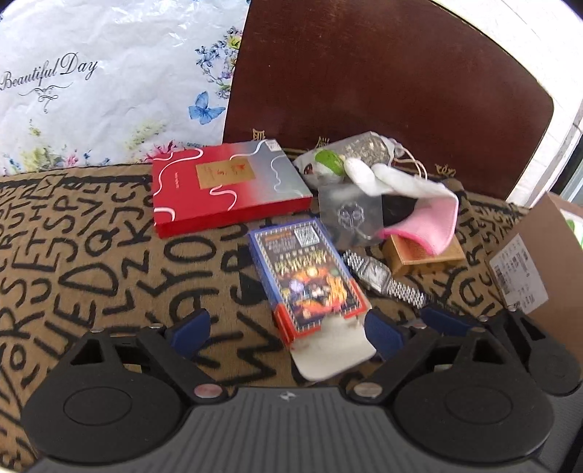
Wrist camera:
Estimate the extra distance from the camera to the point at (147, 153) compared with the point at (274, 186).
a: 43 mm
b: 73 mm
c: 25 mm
a
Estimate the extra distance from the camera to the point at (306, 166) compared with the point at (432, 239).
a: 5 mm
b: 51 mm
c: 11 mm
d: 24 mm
b
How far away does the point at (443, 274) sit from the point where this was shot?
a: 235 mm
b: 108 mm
a
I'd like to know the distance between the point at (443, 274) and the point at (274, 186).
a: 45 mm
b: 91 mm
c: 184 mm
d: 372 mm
c
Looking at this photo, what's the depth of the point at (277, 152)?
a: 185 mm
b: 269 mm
b
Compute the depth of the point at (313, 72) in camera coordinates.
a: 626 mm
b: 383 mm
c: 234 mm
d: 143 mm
c
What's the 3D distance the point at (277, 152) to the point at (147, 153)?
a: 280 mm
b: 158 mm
b
